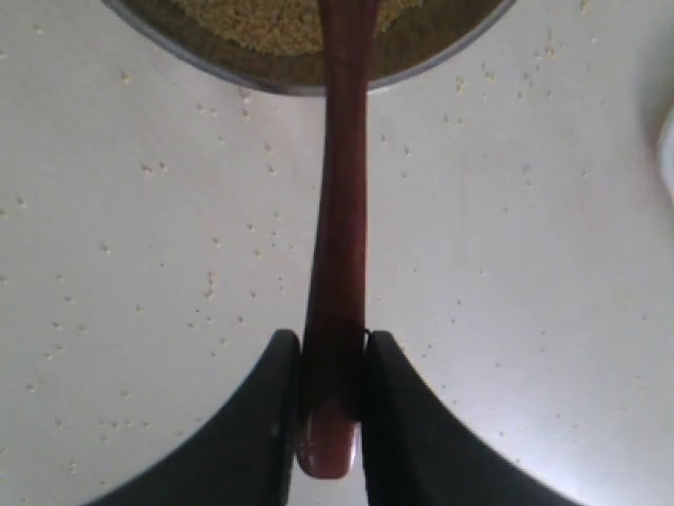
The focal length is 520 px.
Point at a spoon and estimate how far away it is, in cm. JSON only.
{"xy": [333, 347], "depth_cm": 10.8}
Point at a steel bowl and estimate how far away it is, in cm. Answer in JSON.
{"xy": [432, 32], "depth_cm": 14.9}
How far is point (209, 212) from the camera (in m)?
0.209
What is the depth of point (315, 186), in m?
0.218
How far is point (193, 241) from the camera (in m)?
0.212
